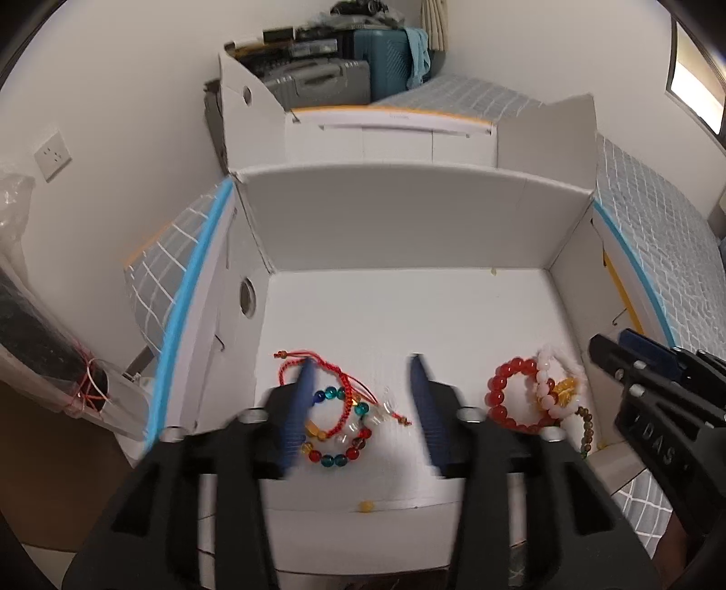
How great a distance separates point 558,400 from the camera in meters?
0.187

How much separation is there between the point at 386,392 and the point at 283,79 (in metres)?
0.646

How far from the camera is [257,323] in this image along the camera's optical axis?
0.761 ft

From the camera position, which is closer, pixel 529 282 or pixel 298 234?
pixel 298 234

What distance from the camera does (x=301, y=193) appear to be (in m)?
0.199

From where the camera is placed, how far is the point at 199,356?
130 mm

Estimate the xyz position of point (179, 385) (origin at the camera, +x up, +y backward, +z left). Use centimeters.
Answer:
(-4.2, -10.7, 8.6)

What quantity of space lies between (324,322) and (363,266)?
0.227 feet

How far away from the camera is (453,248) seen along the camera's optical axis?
257 millimetres

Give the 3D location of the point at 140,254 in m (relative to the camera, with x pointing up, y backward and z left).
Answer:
(0.072, -0.350, 0.363)

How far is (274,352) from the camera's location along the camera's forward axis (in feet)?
0.748

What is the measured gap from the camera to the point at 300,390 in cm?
9.5

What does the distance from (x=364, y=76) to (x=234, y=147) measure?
28.31 inches

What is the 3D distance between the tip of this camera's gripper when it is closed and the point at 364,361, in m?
0.096

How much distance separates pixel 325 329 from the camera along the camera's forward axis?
241 mm

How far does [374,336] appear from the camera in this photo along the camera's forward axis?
239 millimetres

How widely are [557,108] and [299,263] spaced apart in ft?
1.174

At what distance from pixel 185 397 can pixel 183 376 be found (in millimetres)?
11

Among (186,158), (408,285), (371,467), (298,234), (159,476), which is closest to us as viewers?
(159,476)

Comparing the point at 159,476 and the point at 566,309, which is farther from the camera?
the point at 566,309

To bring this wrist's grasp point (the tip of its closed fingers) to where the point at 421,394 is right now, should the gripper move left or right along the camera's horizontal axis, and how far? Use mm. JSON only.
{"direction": "right", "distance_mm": 23}

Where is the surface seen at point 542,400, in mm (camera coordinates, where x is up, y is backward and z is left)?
(-88, -192, -156)

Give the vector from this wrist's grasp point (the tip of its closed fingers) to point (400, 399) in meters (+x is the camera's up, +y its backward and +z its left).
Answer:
(-0.045, -0.077, -0.031)

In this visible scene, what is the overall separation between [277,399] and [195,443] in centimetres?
3.3

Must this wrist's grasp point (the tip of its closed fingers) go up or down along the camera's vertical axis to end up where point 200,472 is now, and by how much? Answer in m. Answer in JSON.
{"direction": "down", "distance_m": 0.019}

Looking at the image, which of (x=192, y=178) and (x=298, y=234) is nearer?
(x=298, y=234)

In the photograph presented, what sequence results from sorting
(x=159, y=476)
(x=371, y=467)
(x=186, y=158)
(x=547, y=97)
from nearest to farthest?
(x=159, y=476)
(x=371, y=467)
(x=186, y=158)
(x=547, y=97)
